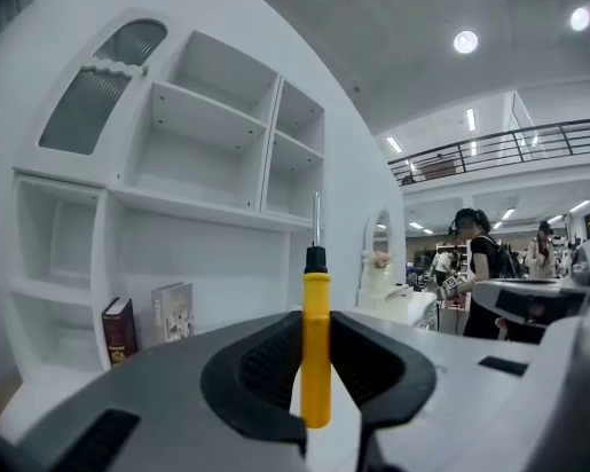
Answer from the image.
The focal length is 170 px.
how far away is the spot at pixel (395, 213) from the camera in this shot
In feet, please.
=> 6.5
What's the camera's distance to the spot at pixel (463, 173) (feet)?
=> 8.6
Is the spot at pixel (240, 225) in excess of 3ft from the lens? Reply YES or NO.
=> NO.
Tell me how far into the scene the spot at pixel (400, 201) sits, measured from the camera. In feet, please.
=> 7.1
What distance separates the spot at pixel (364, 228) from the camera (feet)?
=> 4.6
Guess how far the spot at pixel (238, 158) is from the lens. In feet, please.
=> 2.4
